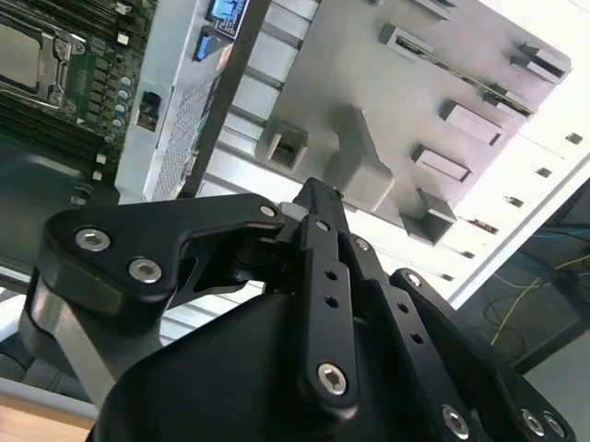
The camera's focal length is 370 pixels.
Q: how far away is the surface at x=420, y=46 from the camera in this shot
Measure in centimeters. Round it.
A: Its depth is about 29 centimeters.
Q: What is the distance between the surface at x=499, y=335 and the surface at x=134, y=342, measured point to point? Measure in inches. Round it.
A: The distance is about 74 inches.
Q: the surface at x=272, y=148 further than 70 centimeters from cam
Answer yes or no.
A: no
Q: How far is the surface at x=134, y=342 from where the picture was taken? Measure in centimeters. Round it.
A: It's roughly 7 centimeters from the lens.
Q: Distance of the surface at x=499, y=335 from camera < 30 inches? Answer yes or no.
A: no
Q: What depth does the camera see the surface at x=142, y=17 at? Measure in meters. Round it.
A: Its depth is about 0.29 meters.
